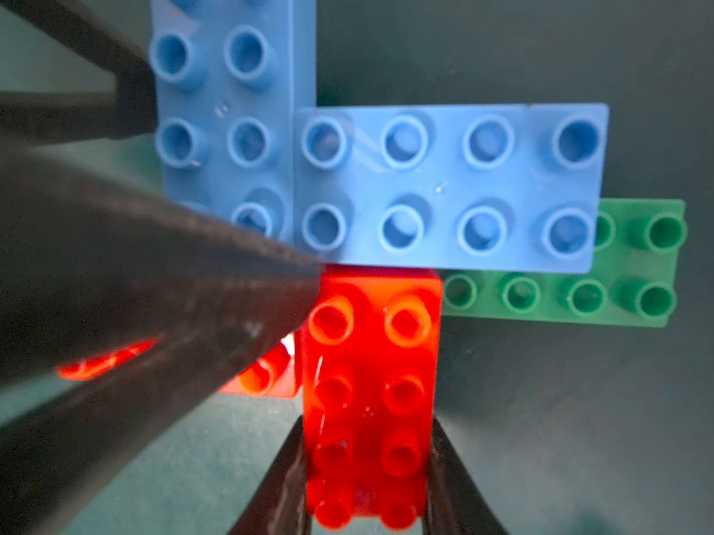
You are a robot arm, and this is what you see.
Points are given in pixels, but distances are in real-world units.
distance from pixel x=414, y=183 to pixel x=699, y=162 is roughly 9.8 cm
The range from the camera to pixel x=453, y=342 is 11.1 cm.
Of pixel x=197, y=426 and pixel x=668, y=356, nearest the camera position is pixel x=668, y=356.
Between pixel x=414, y=183 and pixel x=493, y=94, the nearer to the camera turns out to be pixel x=414, y=183.
The photo places pixel x=698, y=368 at a depth of 10.4 cm.
Pixel x=699, y=162 appears at a camera distance of 9.5 cm.
The direct distance between pixel x=197, y=426 and pixel x=493, y=94 works out to 16.6 cm.
